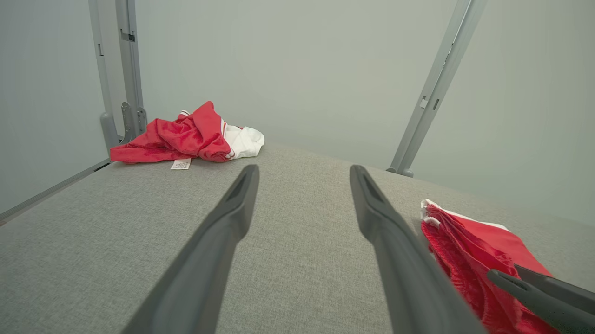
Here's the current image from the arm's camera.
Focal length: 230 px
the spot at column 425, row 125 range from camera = 696 millimeters
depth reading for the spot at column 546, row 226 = 397 millimeters
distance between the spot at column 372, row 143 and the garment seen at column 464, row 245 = 504 millimeters
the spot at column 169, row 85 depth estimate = 725 millimeters
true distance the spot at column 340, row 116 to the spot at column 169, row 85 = 561 millimeters
